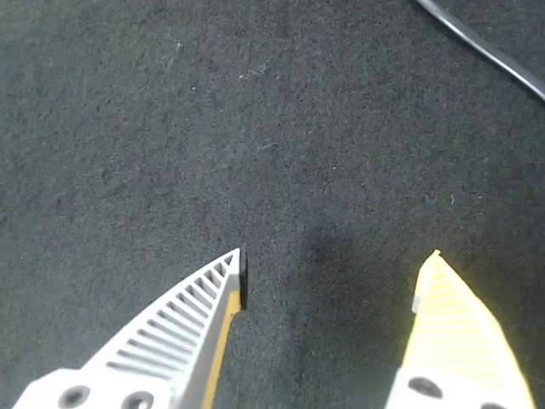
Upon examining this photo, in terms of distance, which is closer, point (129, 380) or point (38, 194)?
point (129, 380)

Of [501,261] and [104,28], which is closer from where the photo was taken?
[501,261]

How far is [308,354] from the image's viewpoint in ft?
0.491

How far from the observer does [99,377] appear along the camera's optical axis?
7.3 cm

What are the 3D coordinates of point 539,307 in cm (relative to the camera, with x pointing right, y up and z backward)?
(9.8, -3.8, -13.8)

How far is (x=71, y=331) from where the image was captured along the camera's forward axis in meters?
0.170

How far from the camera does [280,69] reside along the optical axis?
0.570 feet

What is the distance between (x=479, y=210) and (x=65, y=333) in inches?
7.03

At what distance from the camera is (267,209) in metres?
0.163

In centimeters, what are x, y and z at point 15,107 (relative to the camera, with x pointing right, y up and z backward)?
(-12.7, 4.7, -19.9)

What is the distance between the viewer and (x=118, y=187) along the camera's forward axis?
179 mm

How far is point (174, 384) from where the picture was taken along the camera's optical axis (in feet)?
0.248

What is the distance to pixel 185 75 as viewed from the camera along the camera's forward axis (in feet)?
0.600

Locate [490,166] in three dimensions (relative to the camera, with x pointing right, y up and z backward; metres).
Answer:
(0.087, 0.013, -0.149)

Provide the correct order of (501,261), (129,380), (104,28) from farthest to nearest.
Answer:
(104,28) → (501,261) → (129,380)

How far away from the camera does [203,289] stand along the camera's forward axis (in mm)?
109

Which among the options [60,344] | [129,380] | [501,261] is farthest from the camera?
[60,344]

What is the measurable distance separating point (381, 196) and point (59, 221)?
146 mm

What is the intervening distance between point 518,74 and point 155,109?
154 millimetres

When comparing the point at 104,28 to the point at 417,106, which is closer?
the point at 417,106

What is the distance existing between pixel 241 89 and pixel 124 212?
0.253 feet

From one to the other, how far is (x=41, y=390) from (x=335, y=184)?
0.397 ft

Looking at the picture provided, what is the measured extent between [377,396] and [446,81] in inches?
4.95
